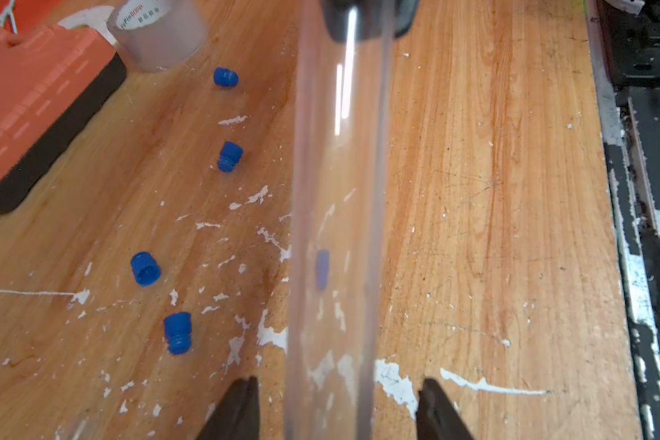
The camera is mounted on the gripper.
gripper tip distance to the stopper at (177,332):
17.2 cm
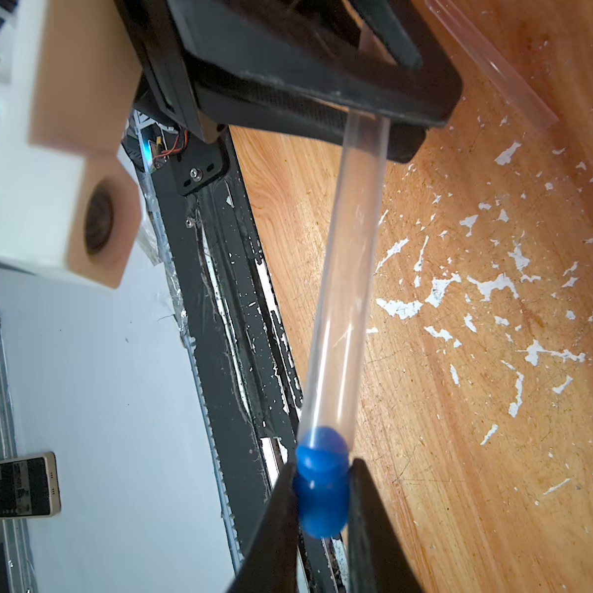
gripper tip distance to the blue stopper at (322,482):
1.6 cm
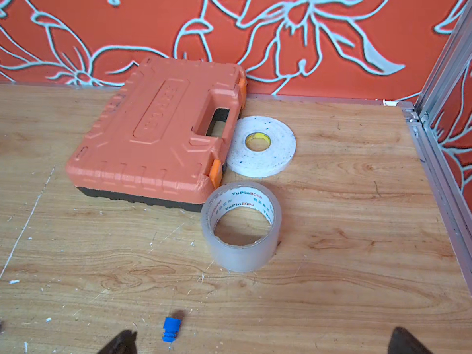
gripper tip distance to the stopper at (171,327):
21.5 cm
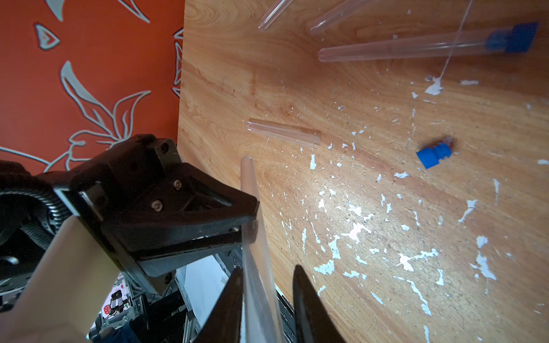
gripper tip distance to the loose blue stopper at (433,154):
16.4 cm
